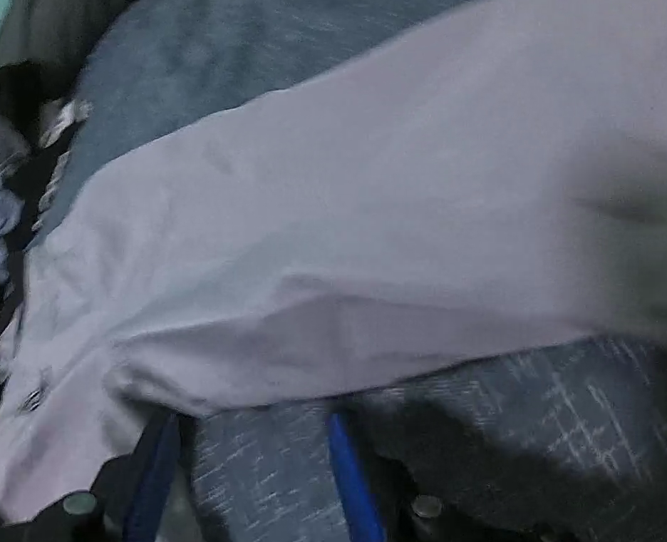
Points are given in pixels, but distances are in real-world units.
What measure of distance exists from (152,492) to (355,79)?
0.175 meters

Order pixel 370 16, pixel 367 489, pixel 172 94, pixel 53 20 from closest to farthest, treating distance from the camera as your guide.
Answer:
pixel 367 489 → pixel 370 16 → pixel 172 94 → pixel 53 20

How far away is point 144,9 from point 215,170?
49.5 cm

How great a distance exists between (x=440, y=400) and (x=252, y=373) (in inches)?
2.83

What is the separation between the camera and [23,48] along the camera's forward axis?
54.6 centimetres

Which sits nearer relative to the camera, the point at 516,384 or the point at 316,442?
the point at 516,384

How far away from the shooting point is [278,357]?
6.10 inches

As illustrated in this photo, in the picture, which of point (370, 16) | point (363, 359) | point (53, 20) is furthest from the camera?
point (53, 20)

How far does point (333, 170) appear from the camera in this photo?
0.564 ft

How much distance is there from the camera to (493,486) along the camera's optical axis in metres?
0.108

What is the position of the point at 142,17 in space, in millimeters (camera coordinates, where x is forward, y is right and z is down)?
(499, -249, -367)

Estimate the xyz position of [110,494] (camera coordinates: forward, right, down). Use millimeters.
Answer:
(75, -46, 47)

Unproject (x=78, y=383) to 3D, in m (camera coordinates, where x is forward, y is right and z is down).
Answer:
(0.189, -0.128, 0.056)

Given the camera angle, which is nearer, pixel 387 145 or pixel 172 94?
pixel 387 145

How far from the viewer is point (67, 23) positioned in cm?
54.4

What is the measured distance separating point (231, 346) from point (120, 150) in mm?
293

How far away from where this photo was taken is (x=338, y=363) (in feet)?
0.482

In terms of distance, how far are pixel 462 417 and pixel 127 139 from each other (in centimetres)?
36.8

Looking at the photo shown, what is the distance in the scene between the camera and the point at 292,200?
18.0 cm

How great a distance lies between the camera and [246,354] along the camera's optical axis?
6.24 inches

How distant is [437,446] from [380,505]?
0.051 meters

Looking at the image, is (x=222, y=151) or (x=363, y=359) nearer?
(x=363, y=359)

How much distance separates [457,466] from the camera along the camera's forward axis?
117 mm
